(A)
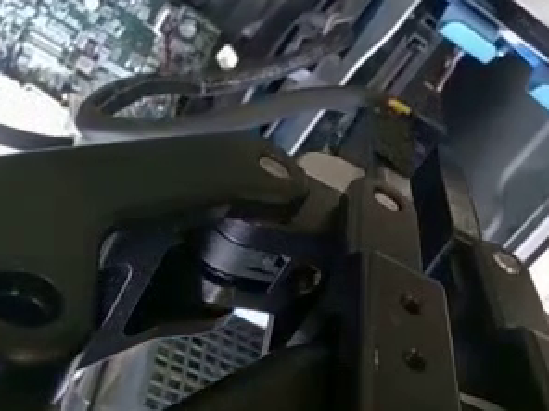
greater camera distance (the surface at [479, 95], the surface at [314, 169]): the surface at [479, 95]
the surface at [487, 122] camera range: 0.268 meters
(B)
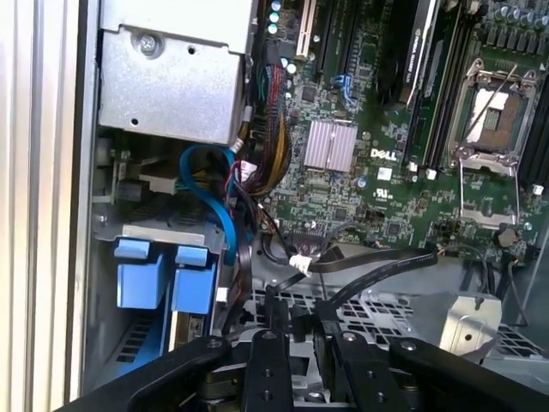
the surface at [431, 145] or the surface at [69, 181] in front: the surface at [69, 181]
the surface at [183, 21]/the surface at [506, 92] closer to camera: the surface at [183, 21]
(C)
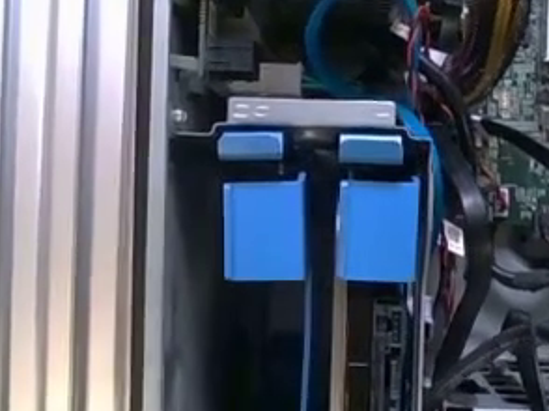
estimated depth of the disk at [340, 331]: 0.201 meters
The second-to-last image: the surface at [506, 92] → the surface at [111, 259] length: 0.368 meters
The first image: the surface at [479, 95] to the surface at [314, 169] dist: 0.177 meters
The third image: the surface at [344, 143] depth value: 0.189 meters
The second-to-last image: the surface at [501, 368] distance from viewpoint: 0.295 meters
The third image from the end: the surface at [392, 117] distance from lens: 0.149 meters
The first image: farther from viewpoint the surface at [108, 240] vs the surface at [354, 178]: the surface at [354, 178]
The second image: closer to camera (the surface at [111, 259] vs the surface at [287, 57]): the surface at [111, 259]
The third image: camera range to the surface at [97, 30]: 0.363 meters
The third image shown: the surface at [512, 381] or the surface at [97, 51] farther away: the surface at [97, 51]
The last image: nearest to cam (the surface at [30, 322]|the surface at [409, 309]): the surface at [409, 309]
